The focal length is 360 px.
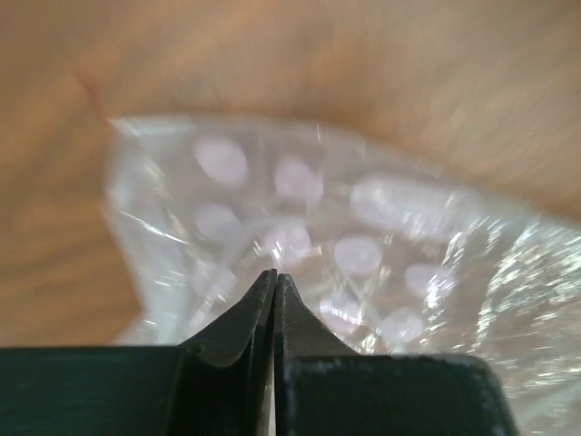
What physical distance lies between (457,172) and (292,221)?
0.286ft

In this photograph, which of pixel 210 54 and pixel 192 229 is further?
pixel 192 229

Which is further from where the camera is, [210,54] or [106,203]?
[106,203]

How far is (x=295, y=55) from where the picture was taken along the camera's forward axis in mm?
157

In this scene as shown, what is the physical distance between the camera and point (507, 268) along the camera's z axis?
0.19m

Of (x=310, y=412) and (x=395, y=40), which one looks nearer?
(x=310, y=412)

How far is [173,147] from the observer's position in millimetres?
182

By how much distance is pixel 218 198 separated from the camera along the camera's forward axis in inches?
7.58

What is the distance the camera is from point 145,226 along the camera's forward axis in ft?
0.68

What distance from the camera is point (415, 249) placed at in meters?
0.19

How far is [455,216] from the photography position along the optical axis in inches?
7.15

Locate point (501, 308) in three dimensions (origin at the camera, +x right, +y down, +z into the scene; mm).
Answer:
(119, 51, 204)

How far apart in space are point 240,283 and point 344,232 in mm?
72

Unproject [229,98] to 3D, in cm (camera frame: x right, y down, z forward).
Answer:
(-3.2, -5.8, 16.8)

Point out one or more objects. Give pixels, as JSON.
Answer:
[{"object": "film", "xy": [289, 241]}]

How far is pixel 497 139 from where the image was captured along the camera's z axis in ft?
0.53

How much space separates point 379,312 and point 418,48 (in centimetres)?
14.4

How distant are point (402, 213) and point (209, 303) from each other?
13.2 cm
